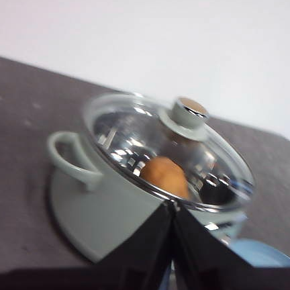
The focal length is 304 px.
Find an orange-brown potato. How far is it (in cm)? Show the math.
Location: (165, 176)
Edge pixels: (145, 164), (187, 185)
Size in the image = √((187 − 145)² + (185 − 164)²) = 47 px
True size ≈ 6.1 cm
Distance from the camera = focal length × true size / size in the image = 304 × 6.1 / 47 = 39.5 cm
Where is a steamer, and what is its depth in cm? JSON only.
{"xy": [120, 201], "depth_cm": 29.4}
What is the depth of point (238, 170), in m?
0.434
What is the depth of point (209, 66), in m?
0.931
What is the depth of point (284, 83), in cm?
108.1
